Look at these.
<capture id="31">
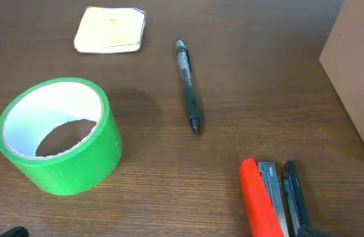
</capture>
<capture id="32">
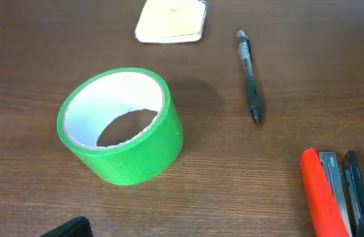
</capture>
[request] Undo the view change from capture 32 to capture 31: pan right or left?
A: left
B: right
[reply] A
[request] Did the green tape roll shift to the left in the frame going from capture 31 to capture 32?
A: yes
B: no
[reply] B
